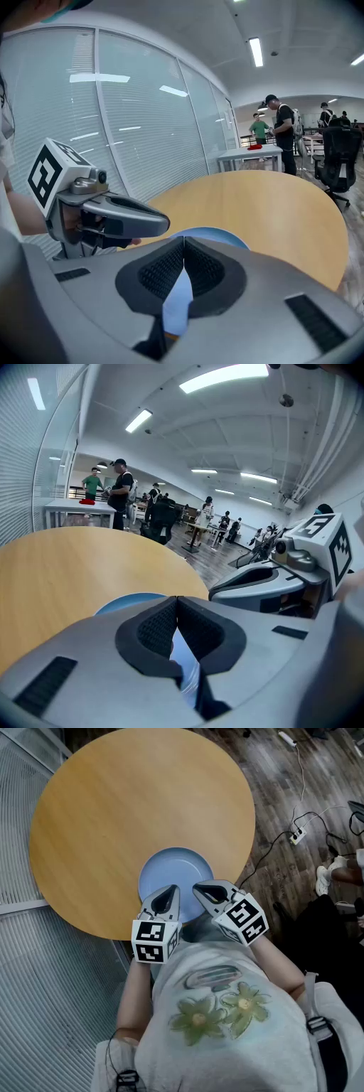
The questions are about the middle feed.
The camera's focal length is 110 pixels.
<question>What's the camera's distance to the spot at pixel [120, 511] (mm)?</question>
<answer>1761 mm</answer>
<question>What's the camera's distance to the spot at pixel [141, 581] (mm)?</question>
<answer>357 mm</answer>
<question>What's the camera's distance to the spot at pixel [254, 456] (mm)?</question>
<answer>2977 mm</answer>
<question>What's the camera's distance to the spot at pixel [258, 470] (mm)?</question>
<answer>3661 mm</answer>
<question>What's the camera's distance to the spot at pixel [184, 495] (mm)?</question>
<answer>6529 mm</answer>
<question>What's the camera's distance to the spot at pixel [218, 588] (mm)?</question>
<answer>155 mm</answer>
